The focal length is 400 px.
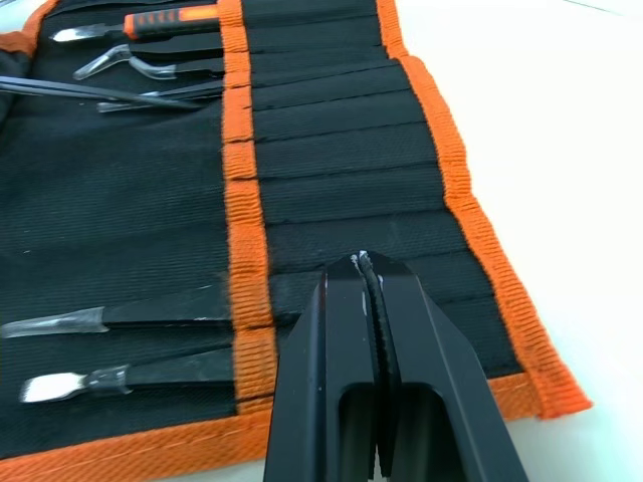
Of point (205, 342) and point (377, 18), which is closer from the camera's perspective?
point (205, 342)

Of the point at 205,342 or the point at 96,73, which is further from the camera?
the point at 96,73

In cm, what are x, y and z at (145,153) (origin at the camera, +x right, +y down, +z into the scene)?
(-5.9, -2.8, 13.1)

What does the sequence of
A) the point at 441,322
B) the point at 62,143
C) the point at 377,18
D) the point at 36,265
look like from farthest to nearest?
the point at 377,18
the point at 62,143
the point at 36,265
the point at 441,322

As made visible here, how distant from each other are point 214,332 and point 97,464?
0.04m

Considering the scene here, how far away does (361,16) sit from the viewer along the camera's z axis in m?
0.17

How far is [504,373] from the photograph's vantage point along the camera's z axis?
0.289ft

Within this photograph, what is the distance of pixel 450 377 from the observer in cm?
5.8

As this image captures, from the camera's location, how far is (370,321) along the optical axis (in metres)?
0.07

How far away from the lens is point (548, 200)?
0.12 m

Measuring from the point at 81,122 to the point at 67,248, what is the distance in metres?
0.06

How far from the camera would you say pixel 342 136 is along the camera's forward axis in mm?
127

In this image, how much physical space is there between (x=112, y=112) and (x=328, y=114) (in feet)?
0.27

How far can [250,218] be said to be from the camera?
0.11m

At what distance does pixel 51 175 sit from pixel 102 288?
0.05 metres

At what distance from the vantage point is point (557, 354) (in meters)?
0.09

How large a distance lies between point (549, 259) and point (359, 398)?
7.7 cm

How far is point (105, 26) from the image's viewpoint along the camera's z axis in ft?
0.56

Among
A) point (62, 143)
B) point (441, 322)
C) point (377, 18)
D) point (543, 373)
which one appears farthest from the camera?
point (377, 18)

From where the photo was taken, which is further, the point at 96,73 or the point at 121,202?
the point at 96,73

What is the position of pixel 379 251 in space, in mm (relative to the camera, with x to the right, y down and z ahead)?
(16, 4, 108)

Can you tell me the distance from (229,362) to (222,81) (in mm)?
106

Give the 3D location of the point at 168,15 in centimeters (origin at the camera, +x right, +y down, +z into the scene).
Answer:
(-6.4, -9.3, 16.3)
